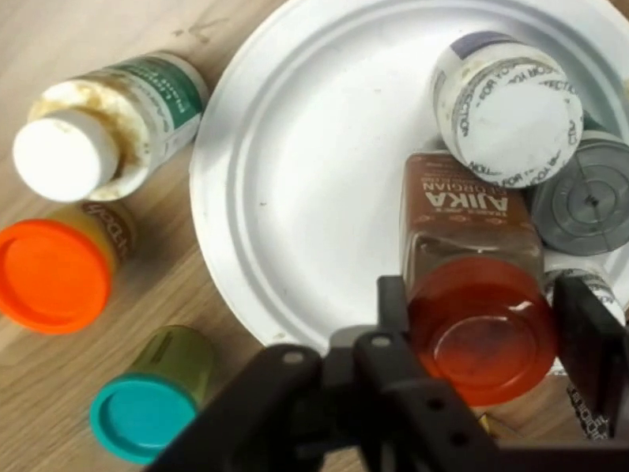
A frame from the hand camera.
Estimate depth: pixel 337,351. Approximately 5.1 inches
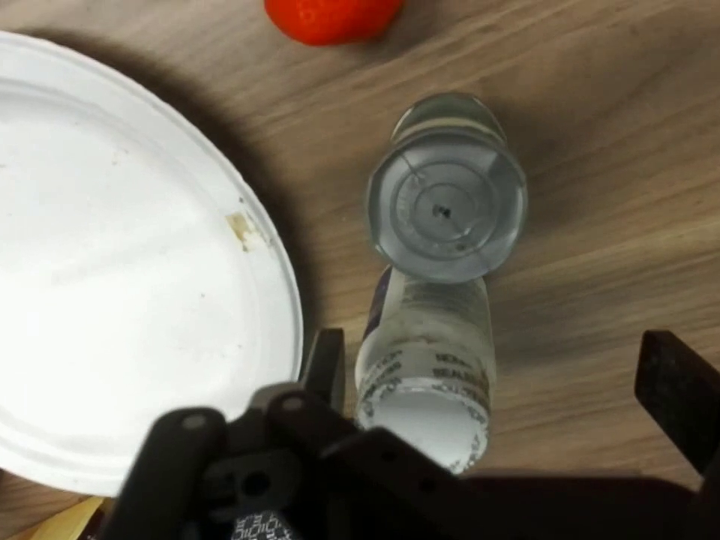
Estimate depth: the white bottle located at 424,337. Approximately 6.5 inches
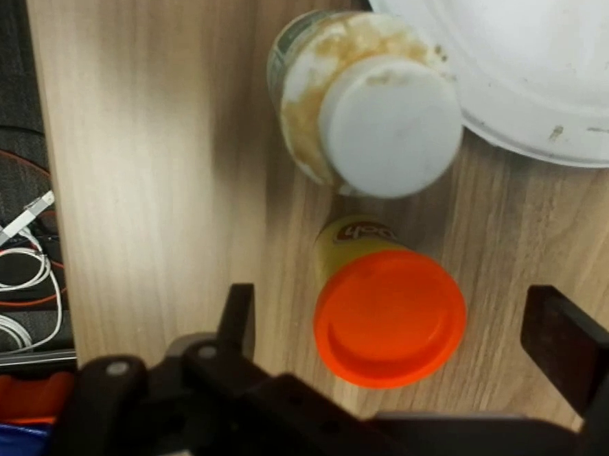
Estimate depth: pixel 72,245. Approximately 7.8 inches
